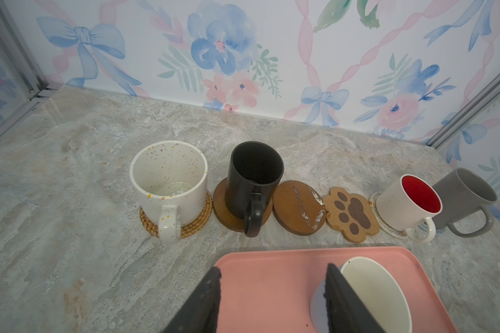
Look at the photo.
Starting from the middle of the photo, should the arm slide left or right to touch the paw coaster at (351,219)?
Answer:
right
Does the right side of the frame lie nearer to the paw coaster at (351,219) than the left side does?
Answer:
yes
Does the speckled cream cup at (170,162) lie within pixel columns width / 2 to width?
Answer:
no
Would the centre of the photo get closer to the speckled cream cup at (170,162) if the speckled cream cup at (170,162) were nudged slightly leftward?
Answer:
no
